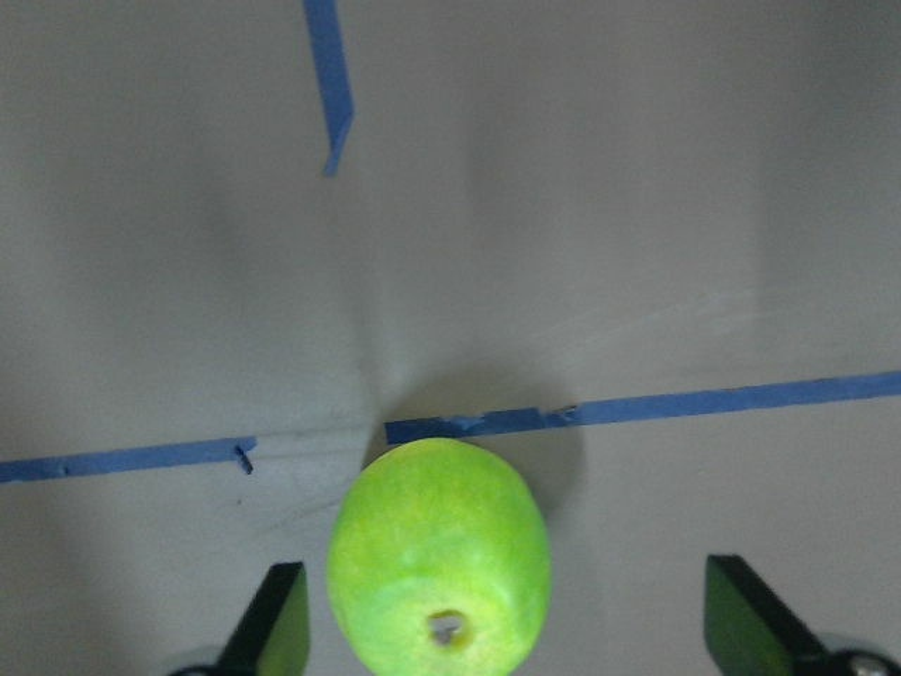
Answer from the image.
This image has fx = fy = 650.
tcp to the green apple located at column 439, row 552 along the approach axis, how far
Roughly 1.5 inches

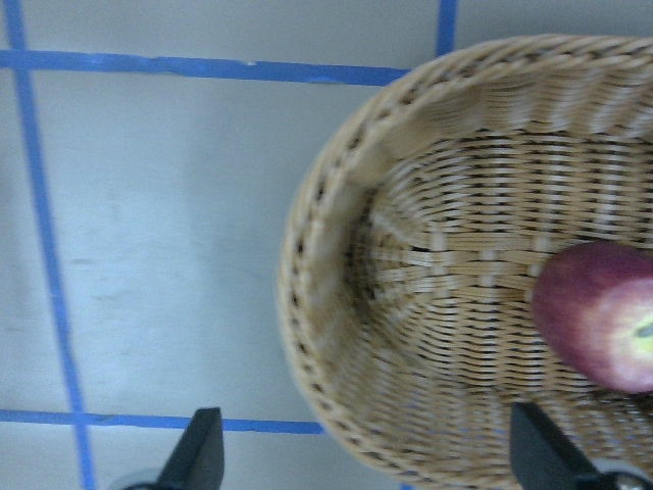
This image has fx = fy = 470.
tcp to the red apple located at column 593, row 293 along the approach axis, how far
Roughly 3.5 inches

